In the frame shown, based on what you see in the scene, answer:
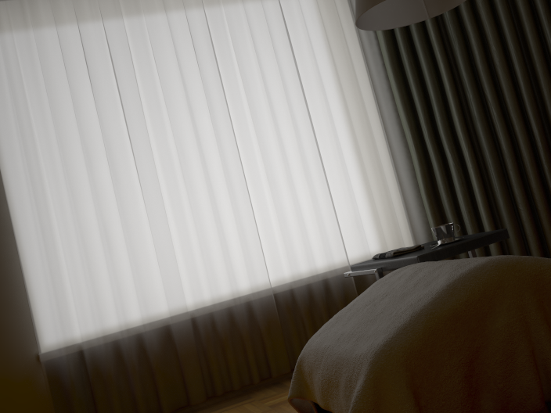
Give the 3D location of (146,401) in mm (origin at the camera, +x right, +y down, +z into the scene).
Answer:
(-619, 940, 3431)

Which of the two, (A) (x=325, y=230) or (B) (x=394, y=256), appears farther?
(A) (x=325, y=230)

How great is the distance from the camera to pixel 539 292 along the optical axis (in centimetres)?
198

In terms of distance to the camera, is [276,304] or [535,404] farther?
[276,304]

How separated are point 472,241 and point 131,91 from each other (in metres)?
1.87

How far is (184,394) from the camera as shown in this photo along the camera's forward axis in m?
3.51

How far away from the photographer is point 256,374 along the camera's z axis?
3.56 meters

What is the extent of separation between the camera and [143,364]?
11.4ft

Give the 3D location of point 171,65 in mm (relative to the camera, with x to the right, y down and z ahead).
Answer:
(-554, -751, 3672)

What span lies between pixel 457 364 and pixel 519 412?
0.23m

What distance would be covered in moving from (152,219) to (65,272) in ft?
1.58

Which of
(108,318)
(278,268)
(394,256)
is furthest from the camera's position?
(278,268)

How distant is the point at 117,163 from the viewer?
11.5 feet

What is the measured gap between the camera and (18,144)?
11.1 feet

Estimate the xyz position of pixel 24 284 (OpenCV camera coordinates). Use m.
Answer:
(-1.18, 0.36, 3.34)

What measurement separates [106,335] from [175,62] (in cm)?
144

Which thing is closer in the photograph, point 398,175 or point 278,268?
point 278,268

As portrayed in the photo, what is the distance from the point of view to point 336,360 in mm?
2062

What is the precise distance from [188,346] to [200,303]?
22 centimetres

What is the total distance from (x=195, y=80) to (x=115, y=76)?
0.41m

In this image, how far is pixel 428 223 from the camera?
13.0 feet

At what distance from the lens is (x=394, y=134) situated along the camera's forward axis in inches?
157

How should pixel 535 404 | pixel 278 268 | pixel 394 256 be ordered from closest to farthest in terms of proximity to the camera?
pixel 535 404, pixel 394 256, pixel 278 268
